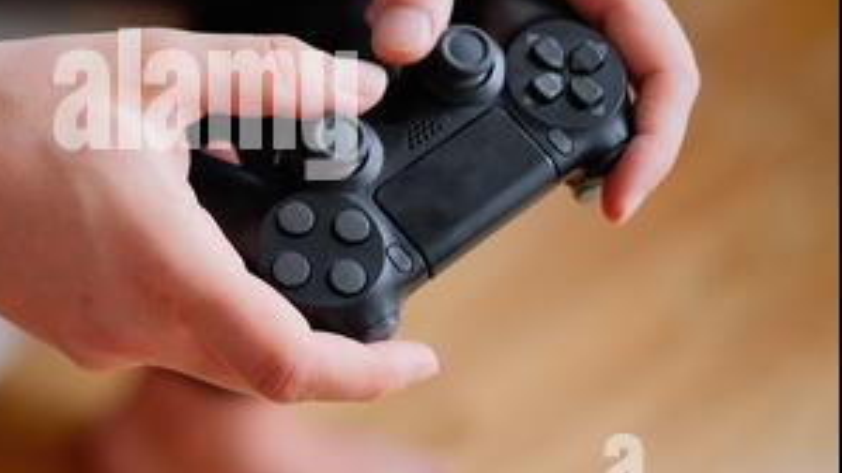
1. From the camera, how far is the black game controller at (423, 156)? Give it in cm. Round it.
Approximately 76 centimeters
